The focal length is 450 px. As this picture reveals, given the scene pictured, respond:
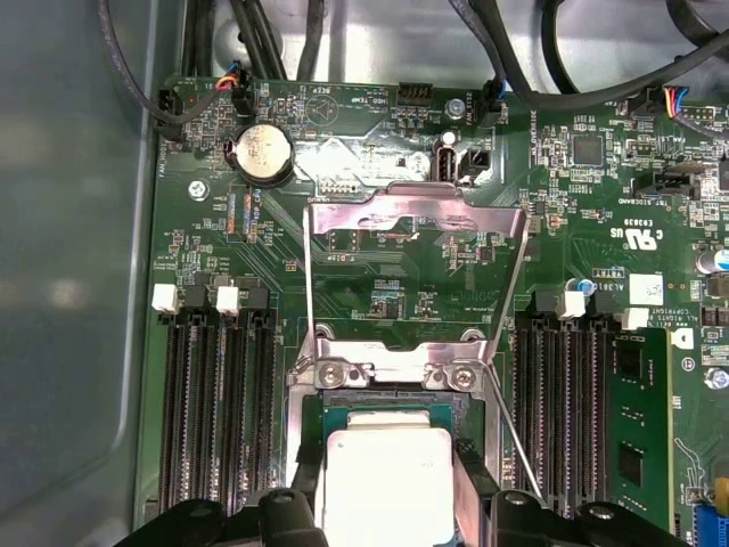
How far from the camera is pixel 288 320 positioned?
164 millimetres

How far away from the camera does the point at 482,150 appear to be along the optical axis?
162 mm

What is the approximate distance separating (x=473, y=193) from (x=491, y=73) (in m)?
0.059

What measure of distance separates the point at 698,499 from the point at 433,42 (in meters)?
0.205

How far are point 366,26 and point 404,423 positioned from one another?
0.523 feet

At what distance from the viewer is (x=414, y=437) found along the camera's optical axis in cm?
14.9

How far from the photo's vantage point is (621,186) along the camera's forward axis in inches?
6.79

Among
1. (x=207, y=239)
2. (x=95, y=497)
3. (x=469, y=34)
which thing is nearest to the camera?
(x=95, y=497)

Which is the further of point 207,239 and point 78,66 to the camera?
point 207,239

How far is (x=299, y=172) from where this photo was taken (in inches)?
6.63

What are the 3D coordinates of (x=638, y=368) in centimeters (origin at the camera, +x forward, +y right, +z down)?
(14.6, 9.0, 2.9)

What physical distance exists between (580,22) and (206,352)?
20.4 cm

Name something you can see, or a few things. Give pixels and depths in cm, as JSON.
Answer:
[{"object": "round coin cell battery", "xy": [263, 152], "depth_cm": 16.3}, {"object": "green memory module", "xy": [638, 421], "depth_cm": 14.5}]

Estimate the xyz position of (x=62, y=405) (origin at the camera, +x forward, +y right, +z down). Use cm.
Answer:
(12.0, -8.0, 3.4)

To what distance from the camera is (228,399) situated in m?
0.158

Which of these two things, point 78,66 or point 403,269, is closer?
point 78,66

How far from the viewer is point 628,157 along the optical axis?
0.173 metres

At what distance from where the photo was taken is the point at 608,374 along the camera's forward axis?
15.9 centimetres
